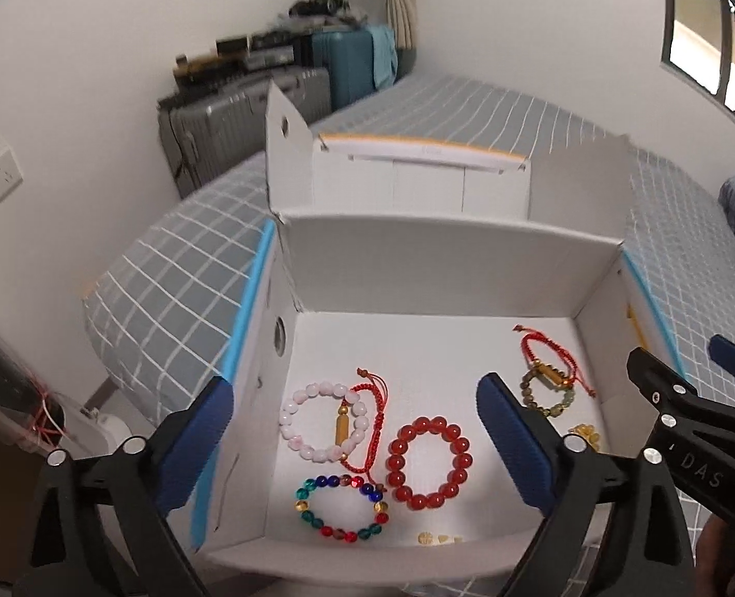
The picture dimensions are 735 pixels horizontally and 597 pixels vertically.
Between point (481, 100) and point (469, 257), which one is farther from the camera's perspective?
point (481, 100)

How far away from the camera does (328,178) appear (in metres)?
0.443

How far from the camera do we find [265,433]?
21.0cm

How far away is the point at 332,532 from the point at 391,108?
95.0 centimetres

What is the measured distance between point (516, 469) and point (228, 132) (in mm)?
738

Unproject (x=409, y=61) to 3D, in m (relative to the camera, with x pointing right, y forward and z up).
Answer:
(0.189, 1.057, 0.993)

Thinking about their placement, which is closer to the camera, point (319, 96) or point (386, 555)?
point (386, 555)

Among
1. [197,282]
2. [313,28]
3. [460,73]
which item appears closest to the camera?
[197,282]

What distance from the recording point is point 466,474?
0.715ft

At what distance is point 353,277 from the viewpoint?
0.288 meters

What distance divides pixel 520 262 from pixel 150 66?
0.918 meters

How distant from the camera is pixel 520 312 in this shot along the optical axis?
324mm

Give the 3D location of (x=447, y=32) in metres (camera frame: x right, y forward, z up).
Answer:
(0.326, 0.887, 1.033)

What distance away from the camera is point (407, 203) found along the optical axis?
0.454 metres

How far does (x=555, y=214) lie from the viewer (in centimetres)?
38.2

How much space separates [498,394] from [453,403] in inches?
7.29

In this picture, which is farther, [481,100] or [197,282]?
[481,100]

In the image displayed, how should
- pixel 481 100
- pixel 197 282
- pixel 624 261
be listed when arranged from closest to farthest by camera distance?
pixel 624 261 → pixel 197 282 → pixel 481 100

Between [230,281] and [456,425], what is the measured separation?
11.23 inches

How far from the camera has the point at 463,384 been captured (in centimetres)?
28.0

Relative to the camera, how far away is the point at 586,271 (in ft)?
0.891

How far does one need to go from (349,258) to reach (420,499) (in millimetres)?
207

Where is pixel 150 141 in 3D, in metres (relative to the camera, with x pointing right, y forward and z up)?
(-0.576, 0.629, 0.421)
